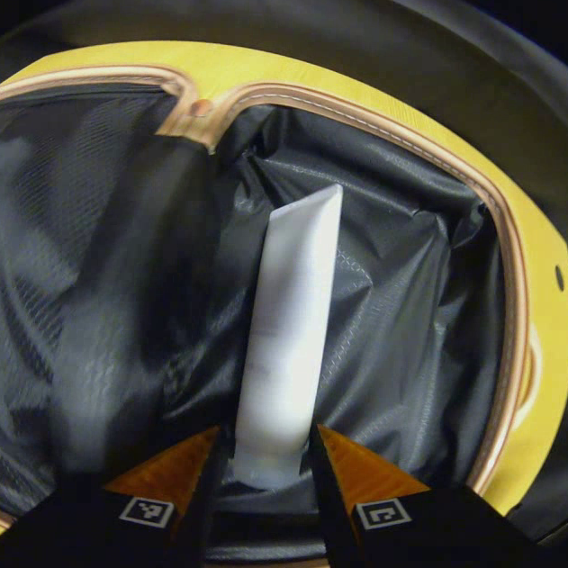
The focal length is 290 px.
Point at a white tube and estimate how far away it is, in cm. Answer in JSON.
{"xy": [284, 409], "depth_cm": 13.3}
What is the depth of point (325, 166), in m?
0.18
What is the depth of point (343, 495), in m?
0.07
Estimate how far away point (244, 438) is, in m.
0.14
